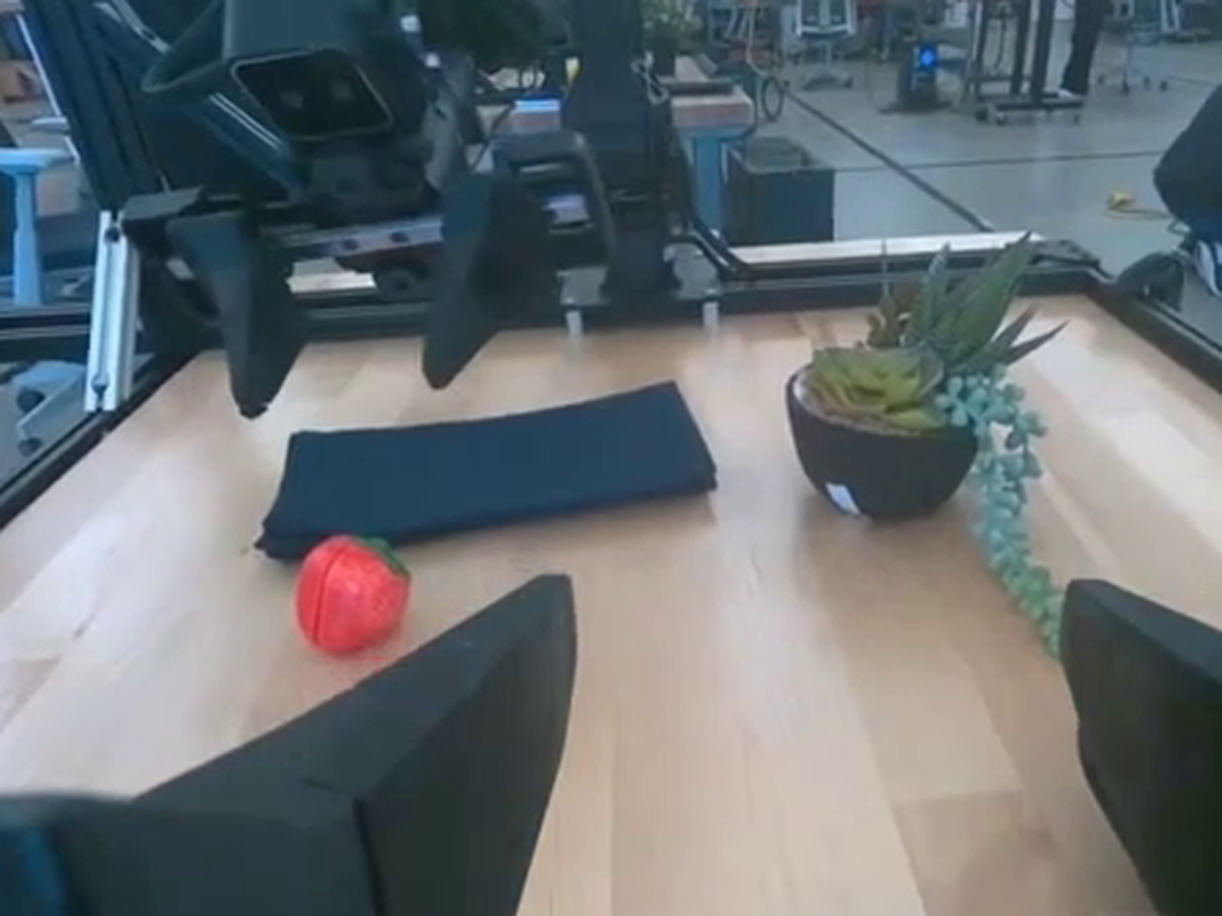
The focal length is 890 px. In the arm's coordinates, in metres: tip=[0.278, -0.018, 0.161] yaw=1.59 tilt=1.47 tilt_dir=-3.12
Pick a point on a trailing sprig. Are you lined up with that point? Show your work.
Trailing sprig: pixel (1012, 534)
Where the gripper would land if lowered straight down: below the image
Offset right in the image ~ 0.116 m
Offset up in the image ~ 0.260 m
Image right, in the arm's axes = (cos(yaw), sin(yaw)) = (cos(1.59), sin(1.59)) = (-0.019, 1.000)
Image up, in the arm's axes = (-sin(yaw), cos(yaw)) = (-1.000, -0.019)
Move = offset right * image right + offset up * image up = 0.116 * (-0.019, 1.000) + 0.260 * (-1.000, -0.019) = (-0.262, 0.111) m
New position = tip + move = (0.278, -0.018) + (-0.262, 0.111) = (0.016, 0.093) m
Length of the move = sqrt((-0.262)**2 + 0.111**2) = 0.285 m
Lined up (within 0.02 m)? 0.285 >= 0.02, so no
